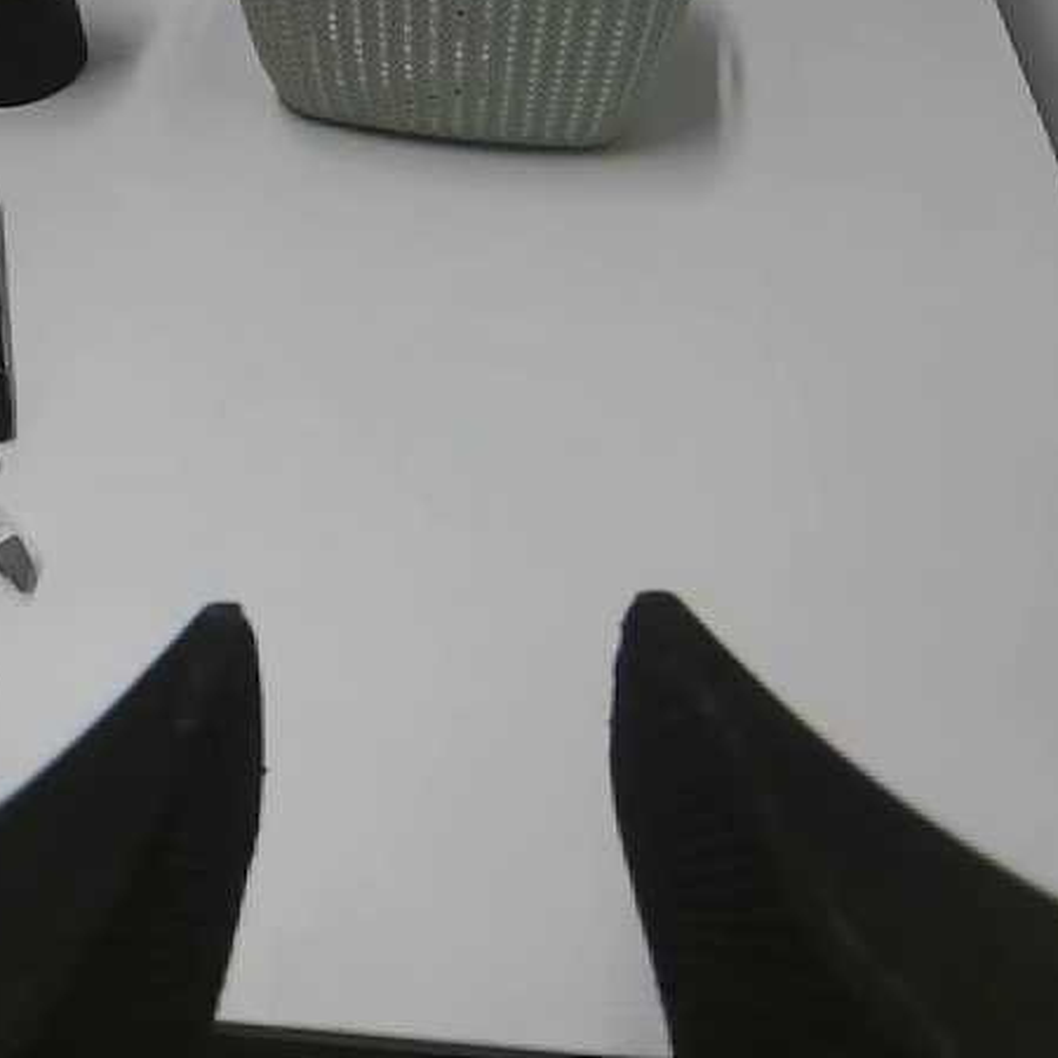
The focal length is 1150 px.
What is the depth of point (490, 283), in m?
0.469
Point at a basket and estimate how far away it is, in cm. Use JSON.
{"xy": [464, 24], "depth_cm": 46.5}
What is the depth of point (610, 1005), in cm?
30.9
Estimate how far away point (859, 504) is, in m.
0.408
